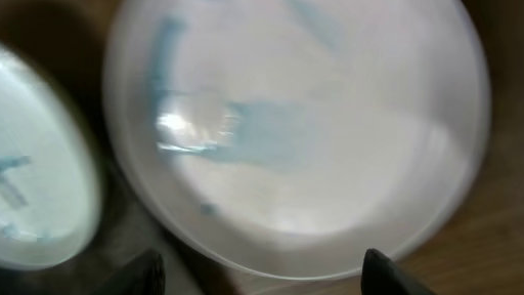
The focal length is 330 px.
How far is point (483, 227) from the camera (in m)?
0.170
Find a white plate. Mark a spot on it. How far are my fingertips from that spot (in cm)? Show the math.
Where the fingertips would meet: at (262, 264), depth ≈ 9.5 cm
White plate: at (297, 71), depth ≈ 17.2 cm
Ahead = object depth - fingertip depth = 17.2 - 9.5 = 7.7 cm
Right of the fingertips ≈ 1.8 cm
Down from the fingertips ≈ -7.1 cm
Total distance = √(ahead² + right² + down²) = √(7.7² + 1.8² + (-7.1)²) = 10.6 cm
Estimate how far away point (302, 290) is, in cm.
21.1
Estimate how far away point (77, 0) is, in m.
0.201
